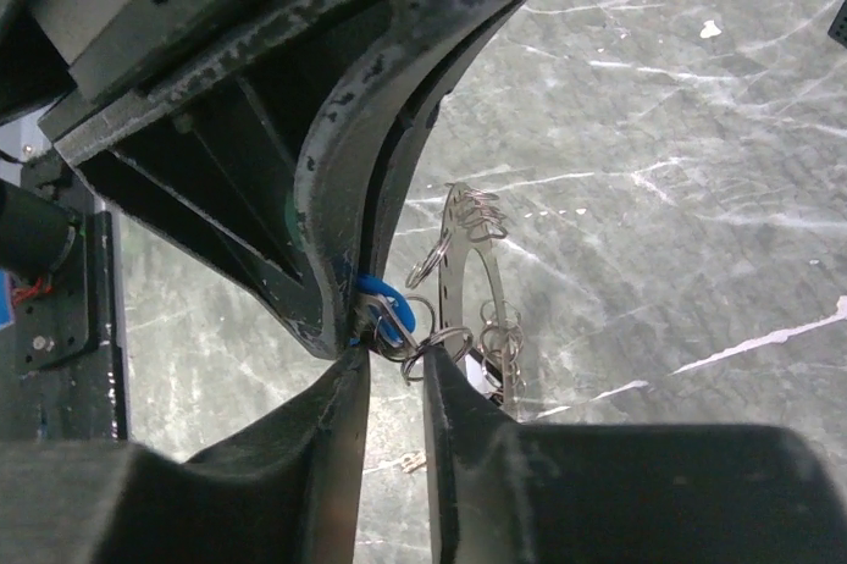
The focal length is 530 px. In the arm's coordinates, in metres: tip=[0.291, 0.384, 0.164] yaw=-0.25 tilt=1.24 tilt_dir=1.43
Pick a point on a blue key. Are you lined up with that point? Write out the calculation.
Blue key: pixel (386, 303)
Going straight down, the gripper lands at: (398, 357)
Gap right in the image ≈ 0.005 m (measured in the arm's xy plane; from this camera angle, the point appears left of the landing spot)
Gap up in the image ≈ 0.008 m
Image right, in the arm's axes = (cos(yaw), sin(yaw)) = (cos(-0.25), sin(-0.25)) = (0.969, -0.247)
Image up, in the arm's axes = (-sin(yaw), cos(yaw)) = (0.247, 0.969)
Move = gap right × image right + gap up × image up = 0.005 × (0.969, -0.247) + 0.008 × (0.247, 0.969) = (0.007, 0.007) m
Target = tip + move = (0.291, 0.384) + (0.007, 0.007) = (0.298, 0.391) m
Distance to move = √(0.007² + 0.007²) = 0.010 m
Lined up (within 0.02 m)? 0.010 < 0.02, so yes
